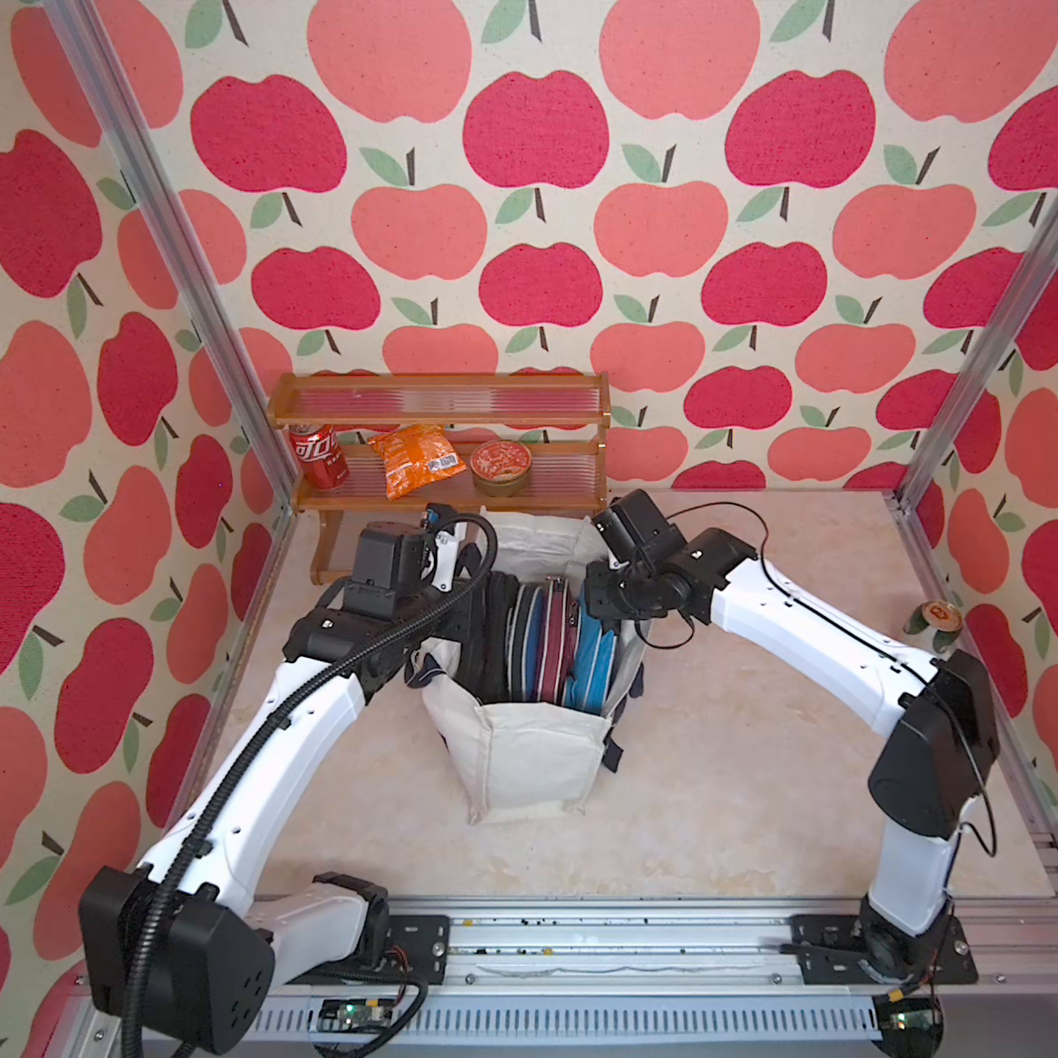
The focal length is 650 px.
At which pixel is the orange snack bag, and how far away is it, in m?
(415, 457), 1.006 m
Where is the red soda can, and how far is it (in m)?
(318, 454), 0.961 m
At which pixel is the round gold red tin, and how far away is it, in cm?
(497, 467), 100.6 cm
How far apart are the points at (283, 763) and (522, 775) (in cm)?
36.3
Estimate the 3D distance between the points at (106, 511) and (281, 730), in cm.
48.4
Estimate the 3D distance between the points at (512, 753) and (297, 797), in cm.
29.3
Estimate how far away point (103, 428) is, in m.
0.77
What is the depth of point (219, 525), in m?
1.03
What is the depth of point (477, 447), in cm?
102.9
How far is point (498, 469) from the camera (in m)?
1.00
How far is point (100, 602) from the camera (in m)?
0.77
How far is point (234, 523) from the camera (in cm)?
106.1
